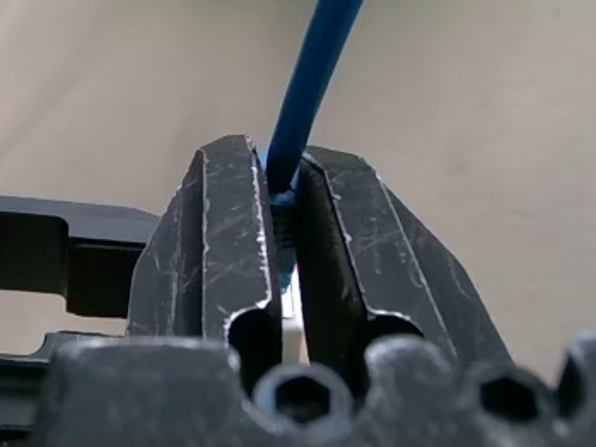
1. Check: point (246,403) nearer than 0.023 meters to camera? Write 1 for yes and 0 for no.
0
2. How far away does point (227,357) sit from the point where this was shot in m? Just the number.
0.055
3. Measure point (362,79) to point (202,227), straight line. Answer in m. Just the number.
0.107
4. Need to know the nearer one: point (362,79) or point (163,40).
point (362,79)
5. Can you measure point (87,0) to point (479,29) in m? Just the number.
0.146
